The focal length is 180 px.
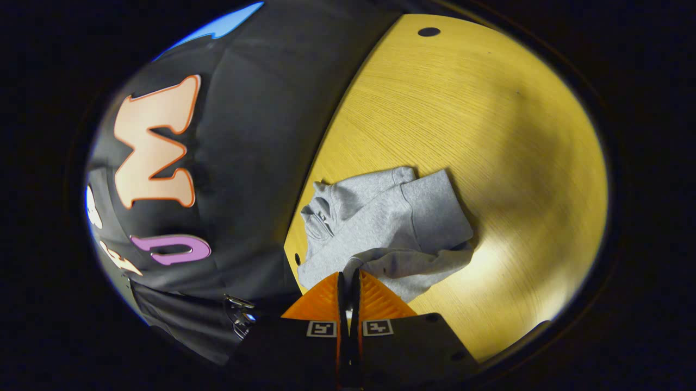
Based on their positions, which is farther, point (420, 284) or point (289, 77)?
point (289, 77)

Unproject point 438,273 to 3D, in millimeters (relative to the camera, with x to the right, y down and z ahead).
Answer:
(97, 92, 156)

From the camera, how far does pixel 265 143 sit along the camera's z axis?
37.3 centimetres

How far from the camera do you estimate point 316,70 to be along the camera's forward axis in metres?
0.273

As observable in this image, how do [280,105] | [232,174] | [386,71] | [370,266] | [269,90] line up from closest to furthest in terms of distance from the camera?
1. [370,266]
2. [386,71]
3. [269,90]
4. [280,105]
5. [232,174]

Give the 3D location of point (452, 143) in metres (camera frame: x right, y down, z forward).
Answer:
(0.128, -0.080, 0.179)

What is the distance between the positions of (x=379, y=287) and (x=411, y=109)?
25.8 centimetres

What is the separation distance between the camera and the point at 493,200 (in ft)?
0.472

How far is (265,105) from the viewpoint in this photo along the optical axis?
0.975ft

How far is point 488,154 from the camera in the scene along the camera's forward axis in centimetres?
14.4

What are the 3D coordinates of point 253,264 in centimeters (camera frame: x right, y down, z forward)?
(-42.9, 32.9, 65.2)

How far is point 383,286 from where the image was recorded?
108 mm

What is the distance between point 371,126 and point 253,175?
1.147ft

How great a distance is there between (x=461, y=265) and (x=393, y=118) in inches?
10.02

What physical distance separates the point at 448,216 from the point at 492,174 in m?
0.078

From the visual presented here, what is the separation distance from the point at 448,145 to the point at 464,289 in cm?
21.3

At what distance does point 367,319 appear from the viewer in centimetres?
7.3

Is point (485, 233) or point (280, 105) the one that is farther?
point (280, 105)

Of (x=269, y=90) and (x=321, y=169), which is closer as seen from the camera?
(x=269, y=90)

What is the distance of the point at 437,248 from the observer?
0.178 meters

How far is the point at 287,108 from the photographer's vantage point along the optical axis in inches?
12.84

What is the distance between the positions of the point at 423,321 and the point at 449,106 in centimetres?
25.1

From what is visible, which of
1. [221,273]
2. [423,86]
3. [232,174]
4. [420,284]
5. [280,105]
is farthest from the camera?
[221,273]
